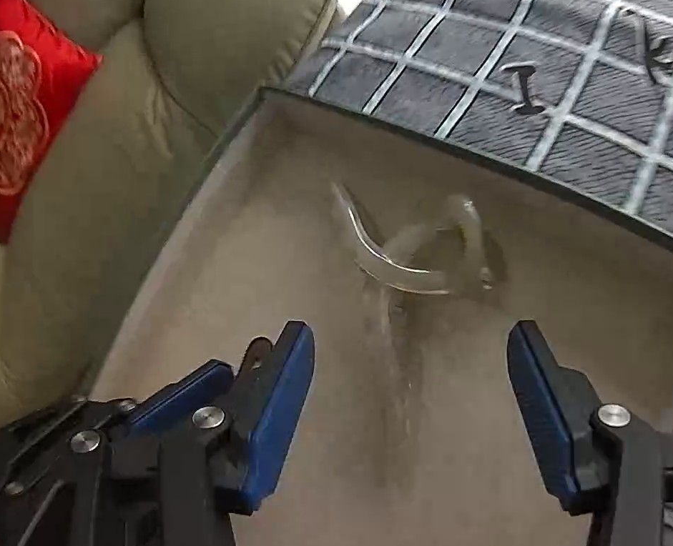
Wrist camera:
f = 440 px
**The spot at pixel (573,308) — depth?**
13.3cm

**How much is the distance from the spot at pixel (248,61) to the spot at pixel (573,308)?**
40.3cm

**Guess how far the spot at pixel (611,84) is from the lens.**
14.8cm

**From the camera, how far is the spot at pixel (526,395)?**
9.4cm

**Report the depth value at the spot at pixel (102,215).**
47.8cm

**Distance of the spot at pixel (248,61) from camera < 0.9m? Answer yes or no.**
Yes

